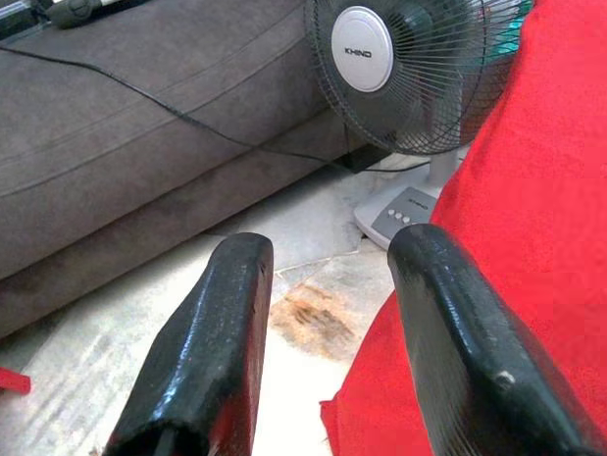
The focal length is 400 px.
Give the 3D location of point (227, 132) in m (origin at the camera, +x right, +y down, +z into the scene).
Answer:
(-0.128, -0.162, 0.681)

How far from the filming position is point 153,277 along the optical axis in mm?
872

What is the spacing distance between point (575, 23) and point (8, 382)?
0.914 meters

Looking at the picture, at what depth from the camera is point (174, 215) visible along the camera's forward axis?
2.471ft

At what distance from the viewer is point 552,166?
26.9 cm

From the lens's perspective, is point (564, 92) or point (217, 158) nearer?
point (564, 92)

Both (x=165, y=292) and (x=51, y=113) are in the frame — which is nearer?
(x=51, y=113)

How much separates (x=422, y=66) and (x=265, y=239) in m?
0.448

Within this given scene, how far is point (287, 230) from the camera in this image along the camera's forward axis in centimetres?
88.9

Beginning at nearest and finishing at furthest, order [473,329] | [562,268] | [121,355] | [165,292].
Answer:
[473,329], [562,268], [121,355], [165,292]

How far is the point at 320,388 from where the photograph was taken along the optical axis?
631 millimetres

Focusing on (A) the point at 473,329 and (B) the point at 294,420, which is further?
(B) the point at 294,420

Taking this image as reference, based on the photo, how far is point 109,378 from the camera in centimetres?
71.8

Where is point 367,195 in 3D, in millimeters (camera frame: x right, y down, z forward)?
(145, -74, 916)

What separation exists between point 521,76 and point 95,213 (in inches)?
24.26

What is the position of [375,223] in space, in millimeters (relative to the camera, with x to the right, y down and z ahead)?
(142, -10, 795)

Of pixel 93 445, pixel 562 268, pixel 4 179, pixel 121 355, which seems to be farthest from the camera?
pixel 121 355

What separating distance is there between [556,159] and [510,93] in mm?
71

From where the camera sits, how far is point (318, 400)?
61.8cm

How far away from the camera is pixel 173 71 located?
2.020ft

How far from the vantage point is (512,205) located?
0.290 m

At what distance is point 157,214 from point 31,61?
301mm

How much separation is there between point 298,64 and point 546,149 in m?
0.495
